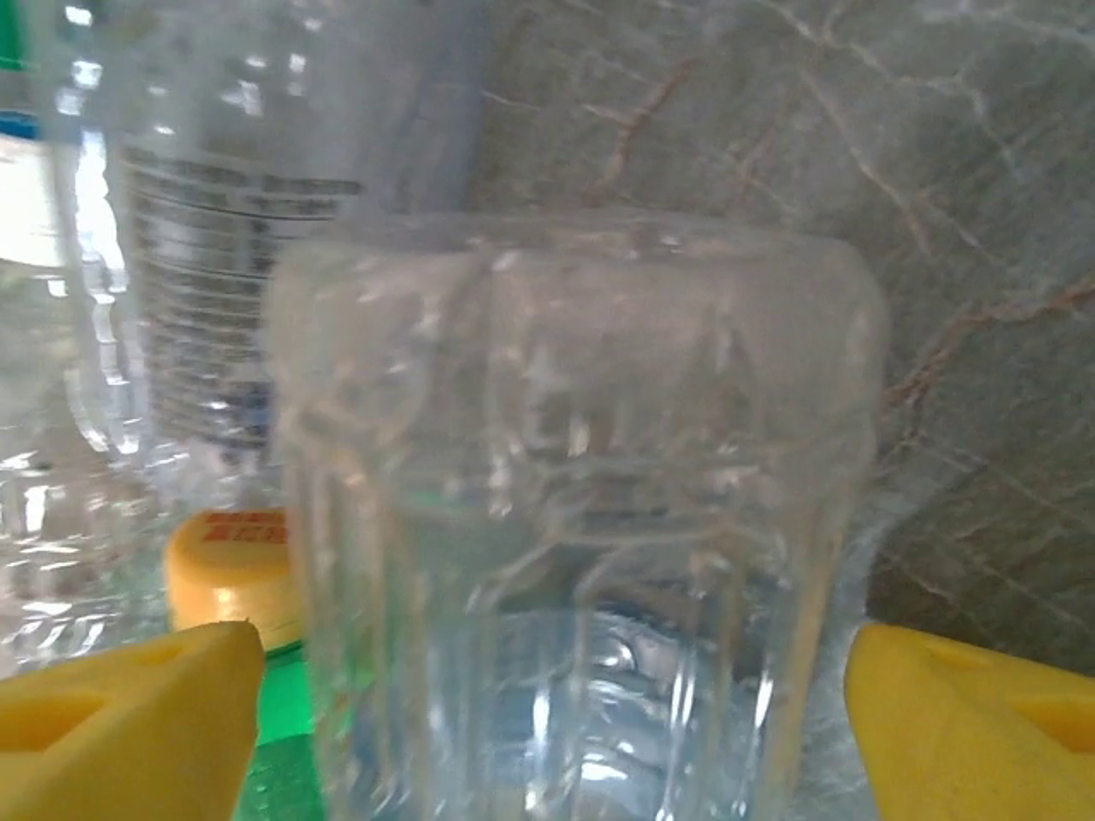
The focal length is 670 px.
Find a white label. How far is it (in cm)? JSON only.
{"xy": [28, 218], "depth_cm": 11.1}
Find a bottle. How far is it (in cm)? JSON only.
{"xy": [226, 560], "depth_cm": 12.1}
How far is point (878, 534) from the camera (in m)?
0.094
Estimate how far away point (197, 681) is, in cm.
7.7
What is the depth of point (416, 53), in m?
0.112
